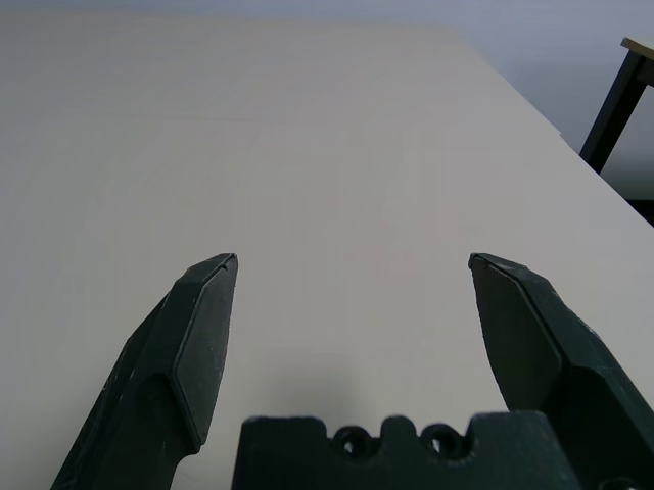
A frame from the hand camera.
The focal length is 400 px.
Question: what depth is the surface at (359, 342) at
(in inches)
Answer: 8.6 in

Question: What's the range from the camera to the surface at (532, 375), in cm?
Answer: 8.9 cm

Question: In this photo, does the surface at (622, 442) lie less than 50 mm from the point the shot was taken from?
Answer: No

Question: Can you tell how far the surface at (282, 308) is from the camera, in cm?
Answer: 23.6 cm

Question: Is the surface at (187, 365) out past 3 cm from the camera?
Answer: Yes

